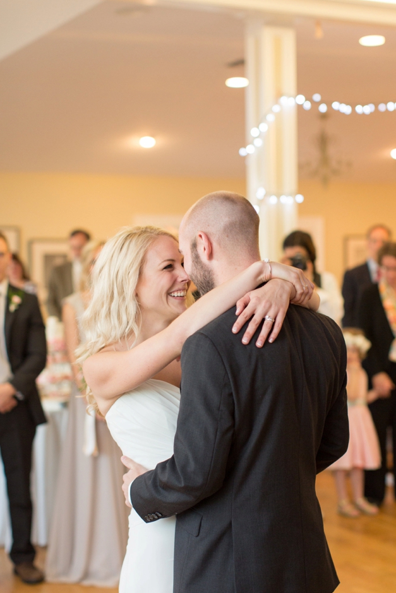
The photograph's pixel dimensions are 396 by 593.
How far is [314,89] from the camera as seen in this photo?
269 inches

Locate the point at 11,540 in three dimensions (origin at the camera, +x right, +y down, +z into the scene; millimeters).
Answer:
(-995, 1306, 4149)

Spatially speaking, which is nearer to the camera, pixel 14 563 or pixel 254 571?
pixel 254 571

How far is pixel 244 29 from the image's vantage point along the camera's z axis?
505 cm

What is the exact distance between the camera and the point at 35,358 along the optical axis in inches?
160

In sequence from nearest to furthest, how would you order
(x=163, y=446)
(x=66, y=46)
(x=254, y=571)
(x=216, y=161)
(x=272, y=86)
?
1. (x=254, y=571)
2. (x=163, y=446)
3. (x=272, y=86)
4. (x=66, y=46)
5. (x=216, y=161)

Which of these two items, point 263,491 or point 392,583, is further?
point 392,583

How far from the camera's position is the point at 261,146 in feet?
15.1

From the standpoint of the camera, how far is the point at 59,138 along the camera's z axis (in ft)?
27.7

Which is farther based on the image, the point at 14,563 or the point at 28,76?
the point at 28,76

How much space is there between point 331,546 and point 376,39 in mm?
3293

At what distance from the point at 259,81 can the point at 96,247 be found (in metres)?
1.49

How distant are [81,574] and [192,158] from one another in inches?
263

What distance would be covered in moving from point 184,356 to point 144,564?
21.5 inches

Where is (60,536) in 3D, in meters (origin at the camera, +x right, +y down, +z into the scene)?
(-0.70, 1.23, 3.97)

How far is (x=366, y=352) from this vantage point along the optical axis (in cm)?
515

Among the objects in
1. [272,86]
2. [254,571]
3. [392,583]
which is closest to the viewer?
[254,571]

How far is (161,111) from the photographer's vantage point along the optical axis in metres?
7.42

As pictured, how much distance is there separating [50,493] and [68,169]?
6232 millimetres

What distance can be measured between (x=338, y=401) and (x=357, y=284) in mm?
4498

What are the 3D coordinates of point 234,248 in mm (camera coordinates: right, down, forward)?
(69, -92, 1497)

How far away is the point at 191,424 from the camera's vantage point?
1362 millimetres

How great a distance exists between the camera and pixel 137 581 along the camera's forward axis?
1652 mm
